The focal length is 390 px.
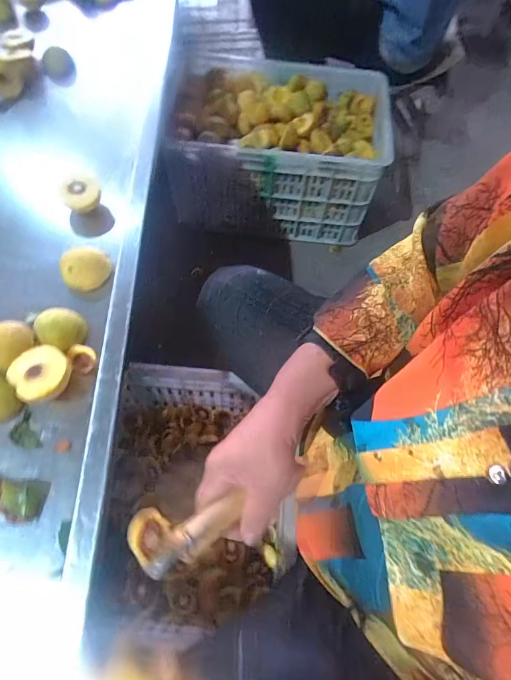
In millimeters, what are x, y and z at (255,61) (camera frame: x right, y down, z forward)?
(-1, -670, 926)

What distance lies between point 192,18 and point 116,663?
1.347 m

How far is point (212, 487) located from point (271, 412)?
0.074m

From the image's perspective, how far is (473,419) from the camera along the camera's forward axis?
22.1 centimetres

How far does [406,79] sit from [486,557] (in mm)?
1117

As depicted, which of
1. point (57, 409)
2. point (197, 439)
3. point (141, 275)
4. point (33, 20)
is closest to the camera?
point (57, 409)

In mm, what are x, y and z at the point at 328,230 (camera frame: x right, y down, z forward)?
(190, -286, 1012)

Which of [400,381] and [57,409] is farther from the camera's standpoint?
[57,409]

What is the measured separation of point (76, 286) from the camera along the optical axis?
0.495 meters

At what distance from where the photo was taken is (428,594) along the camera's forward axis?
0.730ft

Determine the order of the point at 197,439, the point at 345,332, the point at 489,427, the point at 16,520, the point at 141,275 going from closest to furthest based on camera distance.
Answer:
1. the point at 489,427
2. the point at 345,332
3. the point at 16,520
4. the point at 197,439
5. the point at 141,275

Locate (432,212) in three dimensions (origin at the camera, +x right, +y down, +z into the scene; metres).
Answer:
(0.152, -0.110, 0.332)

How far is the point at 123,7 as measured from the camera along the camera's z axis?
83.6 centimetres

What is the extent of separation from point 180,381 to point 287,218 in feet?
1.843

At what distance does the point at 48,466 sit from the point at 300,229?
2.658ft

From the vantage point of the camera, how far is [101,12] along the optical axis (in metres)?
0.832

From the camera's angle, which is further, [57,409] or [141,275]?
[141,275]

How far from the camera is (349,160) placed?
799mm

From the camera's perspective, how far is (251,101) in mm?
888

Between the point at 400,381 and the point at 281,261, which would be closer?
the point at 400,381

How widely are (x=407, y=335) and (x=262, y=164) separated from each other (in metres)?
0.641

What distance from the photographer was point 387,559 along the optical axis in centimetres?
25.8

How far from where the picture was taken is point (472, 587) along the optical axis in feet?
0.663
